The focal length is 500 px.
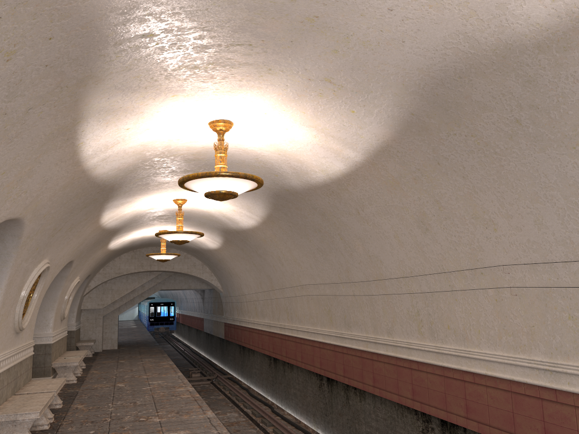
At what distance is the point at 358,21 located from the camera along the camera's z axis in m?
3.82

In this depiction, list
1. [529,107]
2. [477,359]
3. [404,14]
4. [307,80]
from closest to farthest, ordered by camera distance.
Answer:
[404,14]
[529,107]
[307,80]
[477,359]

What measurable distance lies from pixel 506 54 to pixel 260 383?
44.9 feet

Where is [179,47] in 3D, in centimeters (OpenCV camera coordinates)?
(-88, -136, 401)

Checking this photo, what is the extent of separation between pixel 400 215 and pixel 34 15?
4.79 meters

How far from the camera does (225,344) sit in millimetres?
21009

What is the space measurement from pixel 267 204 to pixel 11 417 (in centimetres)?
519

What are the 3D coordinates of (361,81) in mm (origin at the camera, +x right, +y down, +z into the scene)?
(668, -1255, 4646)

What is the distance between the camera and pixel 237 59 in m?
4.44

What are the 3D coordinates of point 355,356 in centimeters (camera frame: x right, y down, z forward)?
(118, 249, 893)

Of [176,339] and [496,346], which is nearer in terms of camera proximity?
[496,346]

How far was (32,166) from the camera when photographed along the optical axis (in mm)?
4706

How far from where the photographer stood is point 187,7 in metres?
3.46

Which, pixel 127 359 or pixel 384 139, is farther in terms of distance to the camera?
pixel 127 359

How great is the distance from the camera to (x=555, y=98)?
12.1 ft

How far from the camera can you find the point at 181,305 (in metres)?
36.2

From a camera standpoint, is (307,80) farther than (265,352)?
No

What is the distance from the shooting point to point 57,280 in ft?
39.3

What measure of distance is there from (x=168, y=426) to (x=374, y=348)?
346 cm

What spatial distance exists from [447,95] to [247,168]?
162 inches

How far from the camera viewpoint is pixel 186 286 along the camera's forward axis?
72.5 feet

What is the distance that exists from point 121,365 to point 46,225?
9661 mm

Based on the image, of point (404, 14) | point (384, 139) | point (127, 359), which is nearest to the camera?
point (404, 14)
